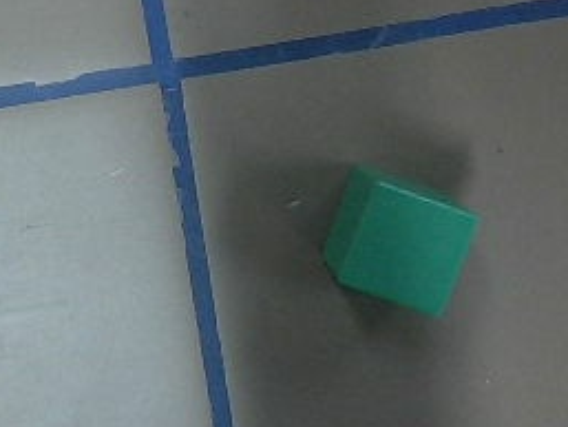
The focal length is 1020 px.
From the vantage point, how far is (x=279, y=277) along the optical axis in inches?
20.08

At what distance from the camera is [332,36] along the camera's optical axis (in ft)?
1.602

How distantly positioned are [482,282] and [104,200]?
19.0 cm

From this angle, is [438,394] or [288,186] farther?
[438,394]

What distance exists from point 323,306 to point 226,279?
50 mm

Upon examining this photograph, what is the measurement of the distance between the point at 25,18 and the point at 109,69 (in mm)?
46

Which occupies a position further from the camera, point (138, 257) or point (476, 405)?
point (476, 405)

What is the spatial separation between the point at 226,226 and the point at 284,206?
29 mm

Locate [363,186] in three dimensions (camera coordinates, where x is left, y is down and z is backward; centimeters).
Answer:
(-3.5, -1.2, -47.1)

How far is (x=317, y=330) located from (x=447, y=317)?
6.4 cm

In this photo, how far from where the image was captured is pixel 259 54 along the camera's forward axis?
1.591 feet

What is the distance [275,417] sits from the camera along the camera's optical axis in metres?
0.525

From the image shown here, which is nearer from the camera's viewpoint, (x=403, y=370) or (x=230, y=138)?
(x=230, y=138)

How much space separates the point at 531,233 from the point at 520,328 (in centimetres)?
4.8

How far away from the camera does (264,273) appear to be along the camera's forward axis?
50.8 cm

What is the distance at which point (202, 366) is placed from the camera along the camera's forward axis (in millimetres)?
514

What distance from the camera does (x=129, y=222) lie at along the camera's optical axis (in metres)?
0.494

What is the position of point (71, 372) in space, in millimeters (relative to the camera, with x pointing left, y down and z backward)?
(105, 79, -506)

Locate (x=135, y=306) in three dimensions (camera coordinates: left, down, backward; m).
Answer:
(0.073, 0.046, -0.503)

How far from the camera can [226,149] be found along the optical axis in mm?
493

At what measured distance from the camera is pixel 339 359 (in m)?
0.523
